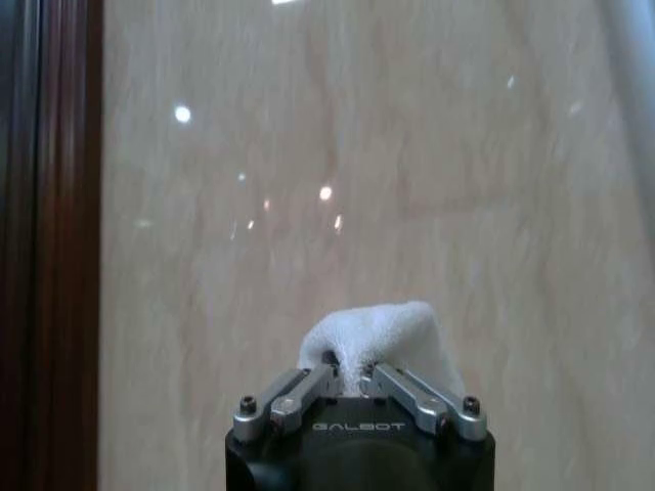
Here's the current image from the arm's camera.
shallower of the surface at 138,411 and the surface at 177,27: The surface at 138,411
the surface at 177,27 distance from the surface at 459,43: 288mm
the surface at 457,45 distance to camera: 314mm
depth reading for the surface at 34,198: 322mm
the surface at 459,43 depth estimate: 314mm
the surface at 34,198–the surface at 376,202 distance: 333mm
